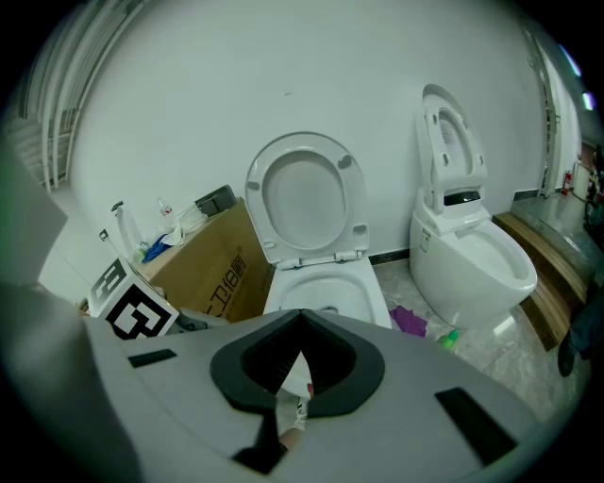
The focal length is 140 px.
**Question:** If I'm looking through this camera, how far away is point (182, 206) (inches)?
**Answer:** 28.6 inches.

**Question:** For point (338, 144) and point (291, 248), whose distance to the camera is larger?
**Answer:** Point (291, 248).

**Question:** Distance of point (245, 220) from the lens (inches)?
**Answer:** 28.9 inches.

